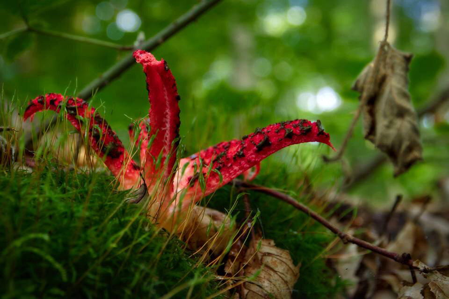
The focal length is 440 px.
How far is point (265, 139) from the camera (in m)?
0.159
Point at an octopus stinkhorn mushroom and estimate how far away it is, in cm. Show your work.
Pixel: (164, 141)
Edges: (24, 117), (332, 148)
Span in the image = √((332 − 24)² + (148 − 117)²) = 310 px
True span ≈ 11.5 cm
Depth = focal length × true span ÷ span in the image = 440 × 11.5 ÷ 310 = 16.3 cm
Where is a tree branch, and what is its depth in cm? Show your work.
Pixel: (328, 224)
Edges: (235, 179), (413, 267)
Span in the image = √((413 − 235)² + (267 − 179)²) = 199 px
True span ≈ 8.2 cm
Depth = focal length × true span ÷ span in the image = 440 × 8.2 ÷ 199 = 18.1 cm
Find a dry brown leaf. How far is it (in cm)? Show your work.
Pixel: (390, 108)
Edges: (380, 49), (401, 173)
Span in the image = √((401 − 380)² + (173 − 49)²) = 126 px
True span ≈ 6.2 cm
Depth = focal length × true span ÷ span in the image = 440 × 6.2 ÷ 126 = 21.7 cm
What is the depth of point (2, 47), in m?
0.247
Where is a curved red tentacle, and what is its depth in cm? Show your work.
Pixel: (242, 156)
Edges: (173, 194), (319, 122)
Span in the image = √((319 − 173)² + (194 − 122)²) = 163 px
True span ≈ 6.0 cm
Depth = focal length × true span ÷ span in the image = 440 × 6.0 ÷ 163 = 16.2 cm
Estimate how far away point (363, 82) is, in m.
0.226
